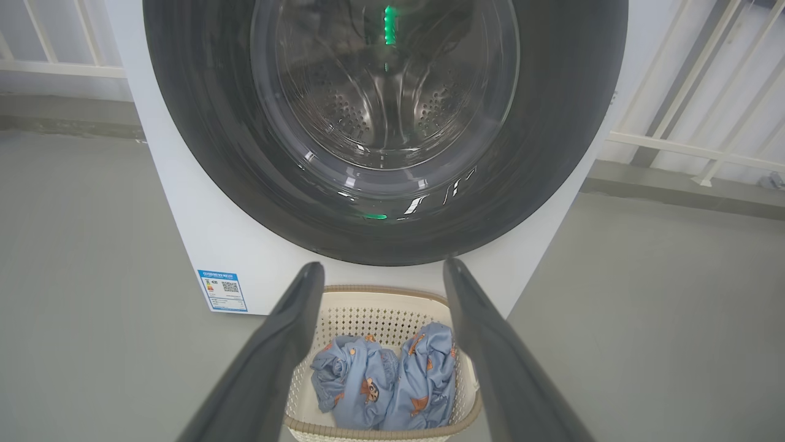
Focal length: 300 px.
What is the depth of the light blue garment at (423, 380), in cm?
43.2
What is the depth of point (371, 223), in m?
0.410
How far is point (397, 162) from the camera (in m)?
0.433
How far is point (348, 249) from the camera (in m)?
0.433
